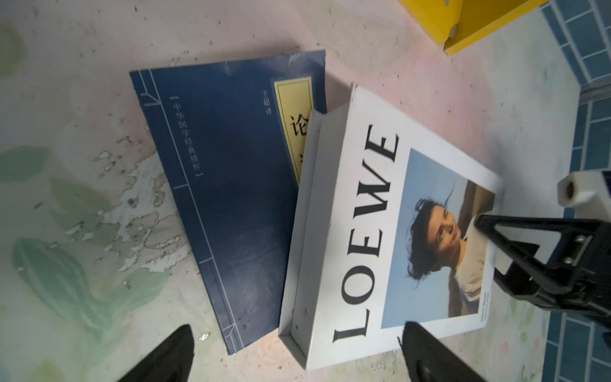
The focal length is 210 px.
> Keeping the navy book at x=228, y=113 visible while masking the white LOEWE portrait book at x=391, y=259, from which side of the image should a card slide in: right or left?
Right
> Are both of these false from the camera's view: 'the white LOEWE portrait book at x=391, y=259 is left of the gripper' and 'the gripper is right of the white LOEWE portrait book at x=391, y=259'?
Yes
